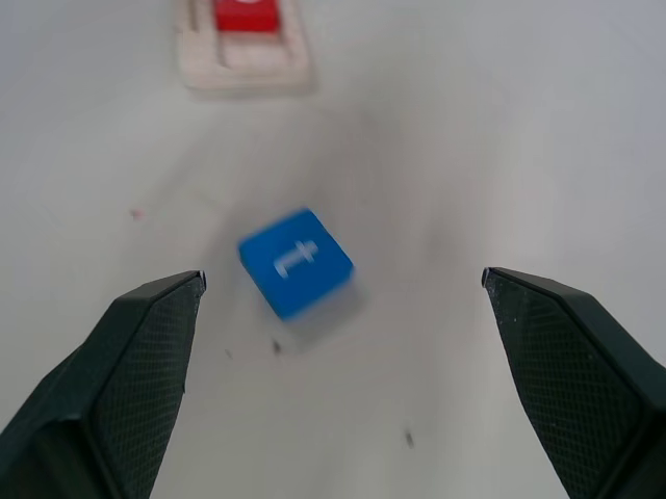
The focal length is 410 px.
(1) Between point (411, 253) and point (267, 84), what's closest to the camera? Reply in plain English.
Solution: Of point (411, 253) and point (267, 84), the one in front from the camera's view is point (411, 253).
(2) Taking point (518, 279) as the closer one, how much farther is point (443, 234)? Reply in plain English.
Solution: The front-to-back separation from point (518, 279) back to point (443, 234) is 80 mm.
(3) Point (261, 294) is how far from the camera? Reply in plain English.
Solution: The photo places point (261, 294) at a depth of 151 mm.
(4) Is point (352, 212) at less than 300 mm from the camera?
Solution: yes
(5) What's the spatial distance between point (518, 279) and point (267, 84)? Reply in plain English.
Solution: The Euclidean distance from point (518, 279) to point (267, 84) measures 154 mm.
